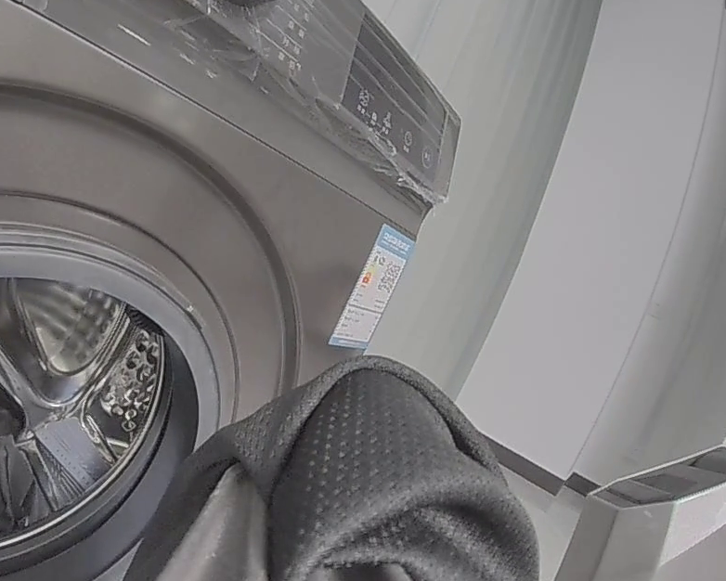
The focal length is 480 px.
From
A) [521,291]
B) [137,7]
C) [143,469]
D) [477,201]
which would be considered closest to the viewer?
[137,7]

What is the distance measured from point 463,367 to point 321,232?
2.29 m

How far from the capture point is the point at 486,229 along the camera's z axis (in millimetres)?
2069

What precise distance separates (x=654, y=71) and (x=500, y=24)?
1434mm

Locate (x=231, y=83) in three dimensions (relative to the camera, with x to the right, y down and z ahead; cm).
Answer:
(-6.7, -10.7, 22.9)

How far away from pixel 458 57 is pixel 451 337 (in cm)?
124.2

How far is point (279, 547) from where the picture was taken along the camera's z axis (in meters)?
0.07

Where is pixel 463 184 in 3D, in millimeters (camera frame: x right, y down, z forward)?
(373, -379, 1742)

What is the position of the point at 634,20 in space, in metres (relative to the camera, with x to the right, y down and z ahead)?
(1.673, -1.500, 2.434)

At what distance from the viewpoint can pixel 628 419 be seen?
2.39 m

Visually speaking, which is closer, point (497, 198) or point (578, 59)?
point (497, 198)

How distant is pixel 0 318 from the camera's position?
0.44 meters

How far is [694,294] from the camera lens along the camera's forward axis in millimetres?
2299

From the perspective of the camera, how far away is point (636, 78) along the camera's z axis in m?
2.41

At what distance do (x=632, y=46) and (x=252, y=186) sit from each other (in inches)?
118.41

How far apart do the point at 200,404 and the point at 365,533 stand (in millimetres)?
278

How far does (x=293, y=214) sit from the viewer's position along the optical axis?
0.31 m

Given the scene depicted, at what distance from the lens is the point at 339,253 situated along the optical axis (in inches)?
14.35

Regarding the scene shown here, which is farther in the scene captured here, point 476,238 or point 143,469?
point 476,238

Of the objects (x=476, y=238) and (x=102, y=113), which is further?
(x=476, y=238)

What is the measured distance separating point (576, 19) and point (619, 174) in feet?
2.73

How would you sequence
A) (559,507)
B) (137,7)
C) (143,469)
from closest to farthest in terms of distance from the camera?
(137,7), (143,469), (559,507)

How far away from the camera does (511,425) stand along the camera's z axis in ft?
8.24
